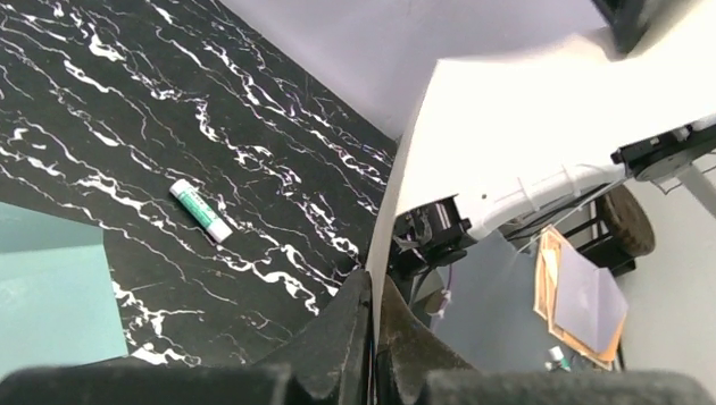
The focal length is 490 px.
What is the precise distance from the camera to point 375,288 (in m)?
0.12

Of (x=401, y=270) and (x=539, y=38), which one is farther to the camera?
(x=539, y=38)

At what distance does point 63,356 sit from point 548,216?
82.5 cm

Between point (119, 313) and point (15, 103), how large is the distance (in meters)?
0.24

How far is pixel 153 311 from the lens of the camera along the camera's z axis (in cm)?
47.9

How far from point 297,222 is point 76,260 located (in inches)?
10.36

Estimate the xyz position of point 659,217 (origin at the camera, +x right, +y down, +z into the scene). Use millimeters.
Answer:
(1761, 86, 2777)

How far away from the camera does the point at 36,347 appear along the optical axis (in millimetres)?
405

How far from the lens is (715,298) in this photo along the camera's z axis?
227.0 cm

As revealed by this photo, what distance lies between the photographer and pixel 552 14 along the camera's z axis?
715 mm

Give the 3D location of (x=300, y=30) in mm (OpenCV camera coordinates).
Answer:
(-93, -283, 818)

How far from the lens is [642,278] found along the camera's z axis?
2.64m

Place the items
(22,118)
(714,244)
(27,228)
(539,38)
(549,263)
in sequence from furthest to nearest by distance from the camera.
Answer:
(714,244) → (549,263) → (539,38) → (22,118) → (27,228)

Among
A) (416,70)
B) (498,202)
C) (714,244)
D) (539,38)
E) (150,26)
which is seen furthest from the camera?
(714,244)

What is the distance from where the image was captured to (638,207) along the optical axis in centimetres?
190.7

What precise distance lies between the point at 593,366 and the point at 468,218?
526 mm

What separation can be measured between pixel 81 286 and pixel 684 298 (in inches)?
108.21

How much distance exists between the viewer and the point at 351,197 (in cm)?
73.8

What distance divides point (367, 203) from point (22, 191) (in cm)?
43.7

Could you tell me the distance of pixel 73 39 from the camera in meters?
0.58

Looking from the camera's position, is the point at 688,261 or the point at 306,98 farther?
the point at 688,261

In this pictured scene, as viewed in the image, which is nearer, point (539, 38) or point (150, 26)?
point (150, 26)

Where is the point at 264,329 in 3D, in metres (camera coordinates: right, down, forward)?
(-0.103, 0.140, 0.541)
